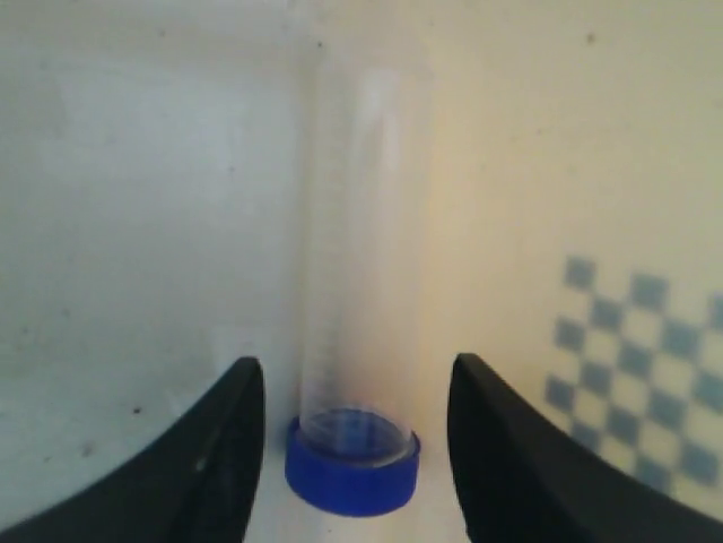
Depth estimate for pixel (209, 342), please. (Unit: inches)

around 5.4 inches

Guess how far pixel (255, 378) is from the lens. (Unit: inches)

around 4.3 inches

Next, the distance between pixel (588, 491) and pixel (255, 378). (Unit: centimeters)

around 6.2 centimeters

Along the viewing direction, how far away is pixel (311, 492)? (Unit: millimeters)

around 134 millimeters

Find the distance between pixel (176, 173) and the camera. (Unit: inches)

around 4.9 inches

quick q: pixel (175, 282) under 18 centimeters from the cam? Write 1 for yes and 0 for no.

1

